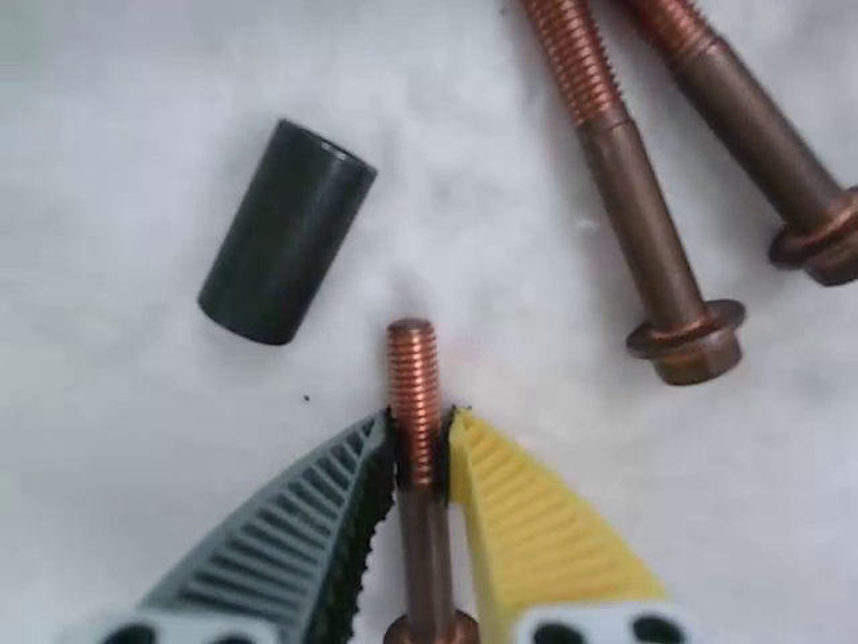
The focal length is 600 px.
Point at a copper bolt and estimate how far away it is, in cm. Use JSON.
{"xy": [413, 369], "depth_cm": 11.4}
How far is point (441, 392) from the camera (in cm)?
12.1
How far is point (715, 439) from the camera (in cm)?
12.3
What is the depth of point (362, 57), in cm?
10.9
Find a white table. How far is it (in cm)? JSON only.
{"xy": [109, 444], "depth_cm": 12.5}
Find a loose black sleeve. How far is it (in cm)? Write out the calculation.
Position in the image: (284, 232)
Edge pixels: (235, 333), (330, 143)
Size in pixels = sqrt((330 - 235)^2 + (333 - 143)^2) = 212 px
Real size ≈ 3.6 cm
Distance = focal length * real size / size in pixels = 600 * 3.6 / 212 = 10.2 cm
